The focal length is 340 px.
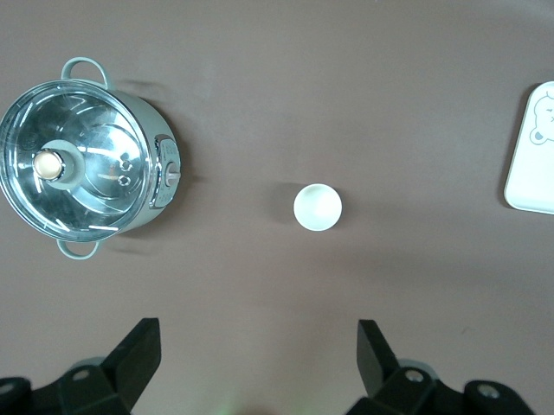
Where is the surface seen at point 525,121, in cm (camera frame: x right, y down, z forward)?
(42.7, -15.6, 57.7)

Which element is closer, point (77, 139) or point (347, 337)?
point (77, 139)

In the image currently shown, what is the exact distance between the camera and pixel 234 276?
65.7 centimetres

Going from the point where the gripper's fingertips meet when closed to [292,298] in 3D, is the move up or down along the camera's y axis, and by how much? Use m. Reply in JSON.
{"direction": "down", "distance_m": 0.109}

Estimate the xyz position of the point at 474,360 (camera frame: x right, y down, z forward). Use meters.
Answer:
(0.385, 0.296, 0.657)

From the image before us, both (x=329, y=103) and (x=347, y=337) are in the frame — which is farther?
(x=347, y=337)

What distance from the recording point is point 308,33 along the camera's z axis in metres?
0.58

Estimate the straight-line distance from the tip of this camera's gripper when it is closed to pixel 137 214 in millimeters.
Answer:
409

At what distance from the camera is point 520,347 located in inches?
25.48

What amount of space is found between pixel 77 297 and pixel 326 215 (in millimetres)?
538

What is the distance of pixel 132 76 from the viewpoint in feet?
1.99

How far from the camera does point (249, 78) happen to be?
59.6 cm

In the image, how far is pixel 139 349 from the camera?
130 mm

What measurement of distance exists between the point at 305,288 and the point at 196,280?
0.21m

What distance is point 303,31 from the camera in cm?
57.8

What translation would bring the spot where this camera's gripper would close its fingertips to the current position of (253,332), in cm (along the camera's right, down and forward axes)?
(-4.3, 18.2, 50.9)

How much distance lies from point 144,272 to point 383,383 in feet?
2.09

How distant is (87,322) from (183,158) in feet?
1.31

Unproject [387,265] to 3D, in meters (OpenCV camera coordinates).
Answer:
(0.204, 0.104, 0.636)

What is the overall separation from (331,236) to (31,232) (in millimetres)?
596

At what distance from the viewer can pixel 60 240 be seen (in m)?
0.54

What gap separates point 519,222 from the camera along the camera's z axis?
60.9 cm

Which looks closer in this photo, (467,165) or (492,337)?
(467,165)

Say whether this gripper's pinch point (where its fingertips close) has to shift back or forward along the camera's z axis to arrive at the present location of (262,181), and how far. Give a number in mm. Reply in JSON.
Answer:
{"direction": "forward", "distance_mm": 460}

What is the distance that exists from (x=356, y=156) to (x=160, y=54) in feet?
1.30
